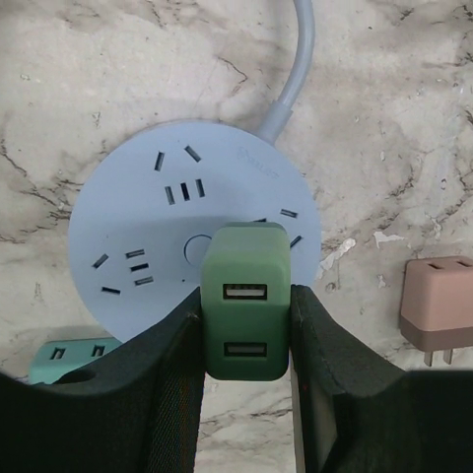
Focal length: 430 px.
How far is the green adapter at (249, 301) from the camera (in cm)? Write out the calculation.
Real span: about 2.5 cm
Edges: (201, 301), (289, 301)
Span in pixels = 289 - 201 = 88 px
Distance from the camera = focal length * real span / span in pixels = 430 * 2.5 / 88 = 12.2 cm
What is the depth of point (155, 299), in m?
0.18
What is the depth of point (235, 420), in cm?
24.6
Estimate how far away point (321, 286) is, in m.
0.23
